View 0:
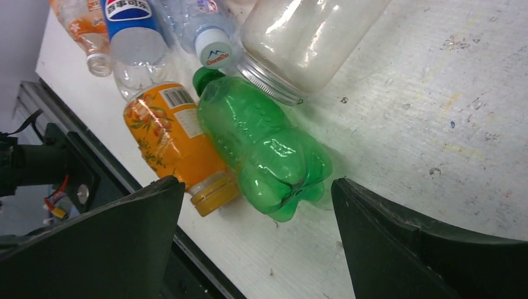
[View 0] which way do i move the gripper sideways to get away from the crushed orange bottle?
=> Right.
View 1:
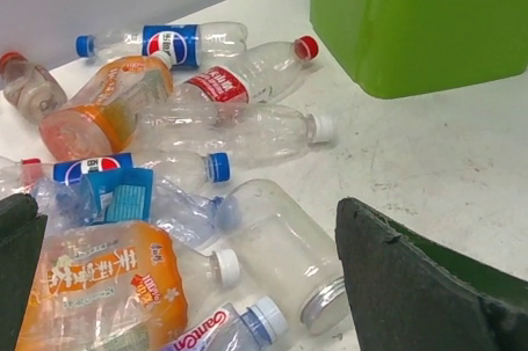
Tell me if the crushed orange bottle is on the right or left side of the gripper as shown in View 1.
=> Left.
